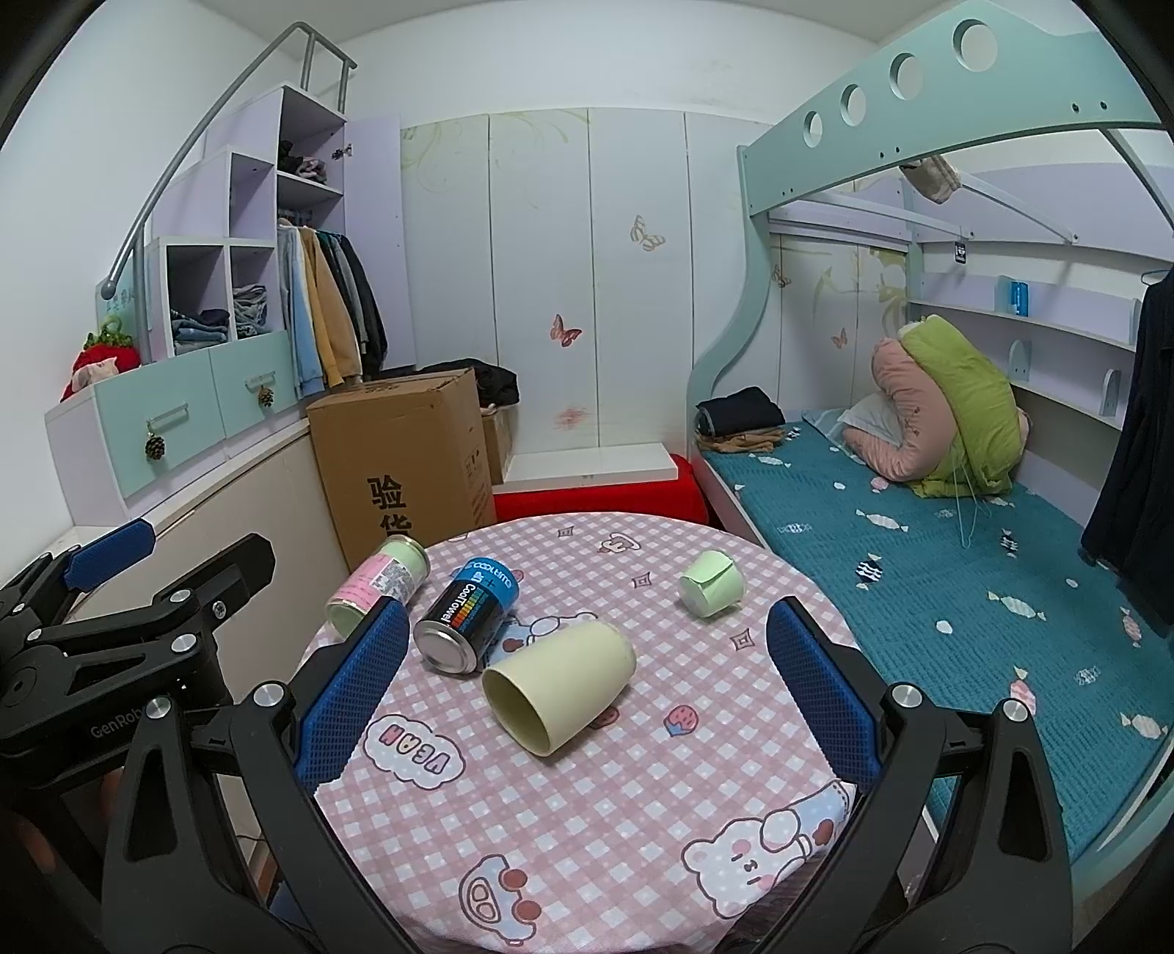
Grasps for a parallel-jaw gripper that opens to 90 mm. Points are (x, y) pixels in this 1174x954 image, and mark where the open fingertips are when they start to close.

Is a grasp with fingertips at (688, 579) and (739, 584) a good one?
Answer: No

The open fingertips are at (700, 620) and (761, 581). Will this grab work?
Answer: No

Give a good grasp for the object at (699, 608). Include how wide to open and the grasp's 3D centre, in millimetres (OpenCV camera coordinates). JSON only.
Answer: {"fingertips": [[677, 578], [751, 585]], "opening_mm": 77, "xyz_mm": [127, 111, 436]}

